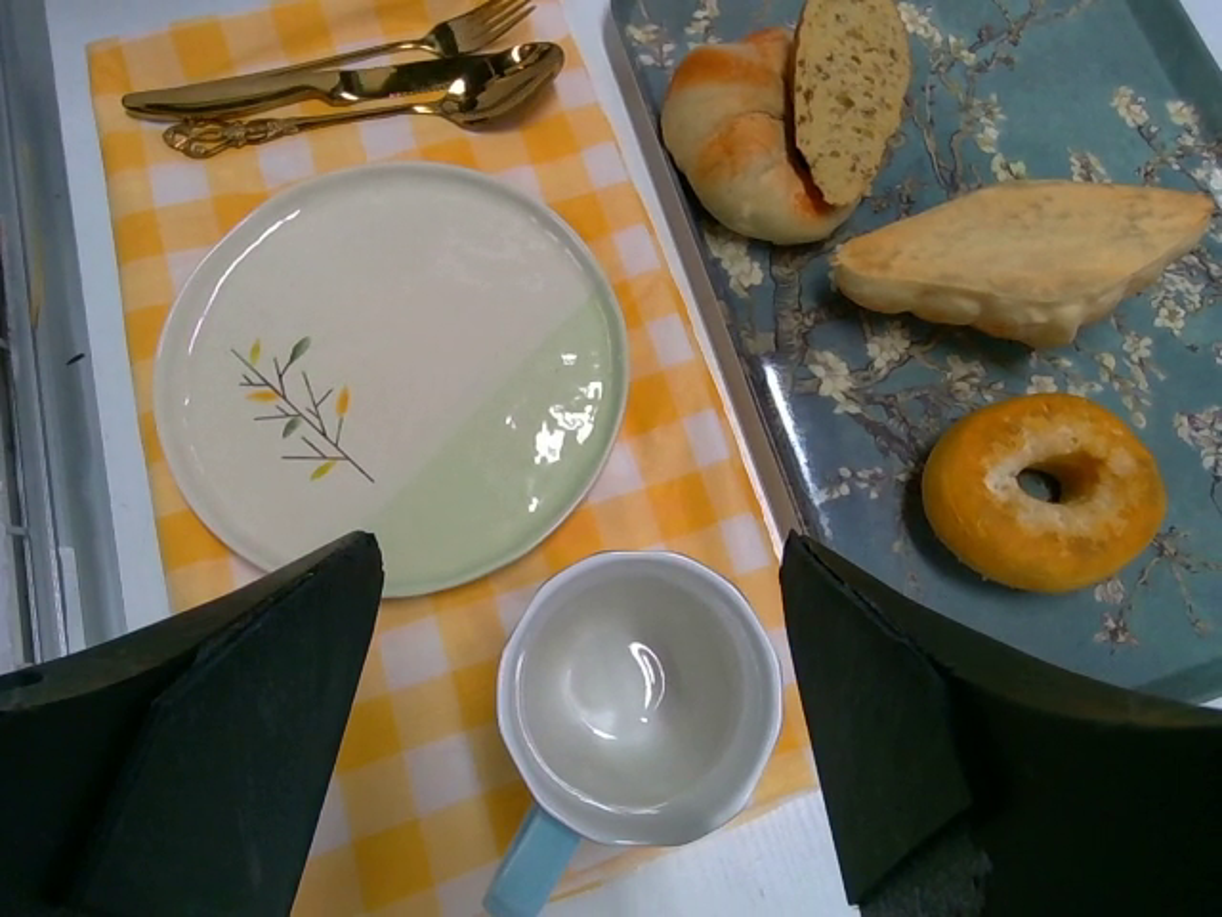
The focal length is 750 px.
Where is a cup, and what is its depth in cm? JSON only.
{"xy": [640, 698], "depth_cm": 30.4}
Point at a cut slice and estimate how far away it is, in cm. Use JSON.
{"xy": [850, 86], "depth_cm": 33.9}
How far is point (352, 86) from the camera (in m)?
0.387
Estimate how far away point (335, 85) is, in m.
0.386
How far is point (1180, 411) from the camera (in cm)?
36.1
